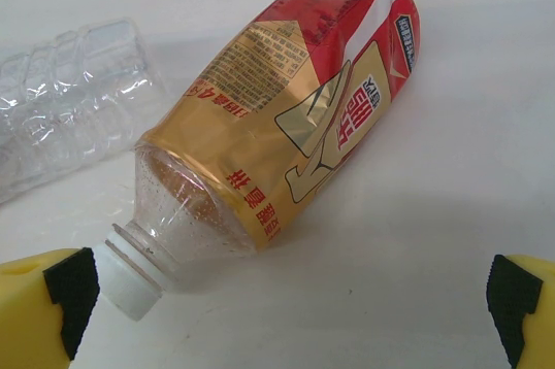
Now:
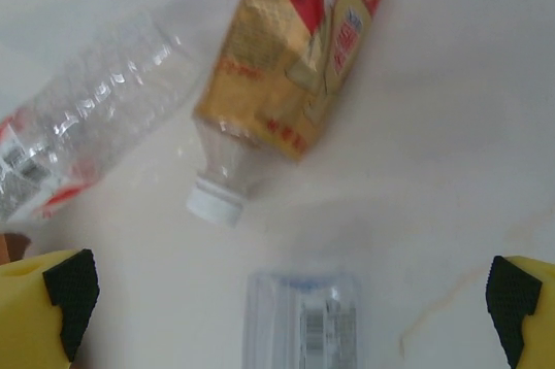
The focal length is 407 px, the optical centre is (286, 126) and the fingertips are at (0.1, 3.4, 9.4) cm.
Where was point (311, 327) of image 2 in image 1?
out of view
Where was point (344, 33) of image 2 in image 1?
[357, 99]
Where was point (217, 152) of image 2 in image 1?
[151, 199]
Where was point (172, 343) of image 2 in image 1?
out of view
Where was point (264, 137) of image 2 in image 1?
[224, 192]
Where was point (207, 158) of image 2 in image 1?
[135, 205]
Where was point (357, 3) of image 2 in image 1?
[379, 72]
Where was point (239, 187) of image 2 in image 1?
[166, 260]
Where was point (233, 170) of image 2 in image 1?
[166, 232]
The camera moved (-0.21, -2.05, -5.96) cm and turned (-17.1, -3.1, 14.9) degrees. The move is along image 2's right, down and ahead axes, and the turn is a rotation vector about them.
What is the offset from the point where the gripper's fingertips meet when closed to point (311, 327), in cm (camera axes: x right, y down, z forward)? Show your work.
Same point in image 1: out of view, so can't triangulate
Estimated depth ≈ 16.8 cm
Right of the camera = (x - centre x) * depth / focal length = (311 - 286) * 16.8 / 407 = 1.0 cm
Down from the camera = (y - centre y) * depth / focal length = (327 - 126) * 16.8 / 407 = 8.3 cm
Offset = (right, down, depth) - fingertips = (1.0, 8.3, 16.8) - (0.1, 3.4, 9.4) = (0.9, 4.9, 7.4) cm
Between the fingers? no
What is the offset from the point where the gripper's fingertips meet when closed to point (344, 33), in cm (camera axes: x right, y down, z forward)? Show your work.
Same point in image 1: (357, 99)
Lens distortion: small
Corrected for the turn = (357, 99) rotated by (17.1, 3.1, -14.9) degrees = (359, -52)
Disparity in y = -52 - 33 = -85 px
Pixels from centre = -52 - 126 = -178 px
Depth = (focal length * move down - pixels from centre * move ahead) / disparity = (407 * (-2.05) - (-178) * (-5.96)) / (-85) = (-834.35 - 1060.88) / (-85) = -1895.23 / (-85) = 22.3 cm
Right of the camera = (x - centre x) * depth / focal length = (344 - 286) * 22.3 / 407 = 3.2 cm
Down from the camera = (y - centre y) * depth / focal length = (33 - 126) * 22.3 / 407 = -5.1 cm
Offset = (right, down, depth) - fingertips = (3.2, -5.1, 22.3) - (0.1, 3.4, 9.4) = (3.1, -8.5, 12.9) cm
Between the fingers? no
